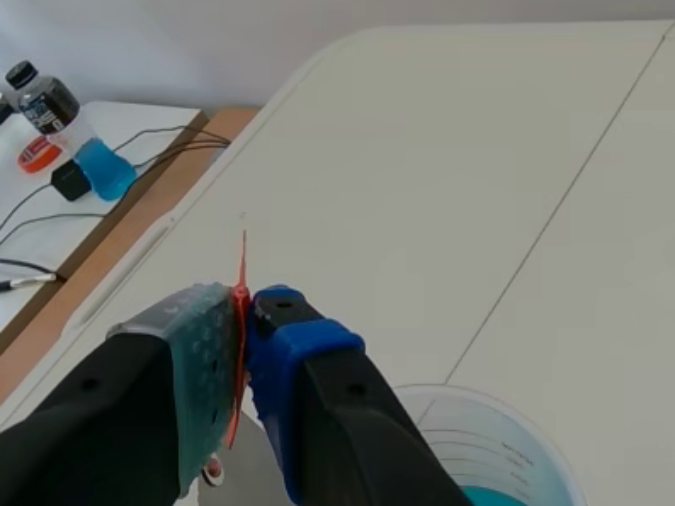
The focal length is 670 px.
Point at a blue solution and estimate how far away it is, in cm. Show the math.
Position in the image: (111, 174)
Edges: (82, 147), (125, 190)
Span in pixels = √((125 − 82)² + (190 − 147)²) = 61 px
True span ≈ 8.6 cm
Depth = focal length × true span / span in pixels = 670 × 8.6 / 61 = 94.5 cm
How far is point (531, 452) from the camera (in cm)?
19.5
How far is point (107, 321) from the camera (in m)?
0.450
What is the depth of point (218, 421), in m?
0.123
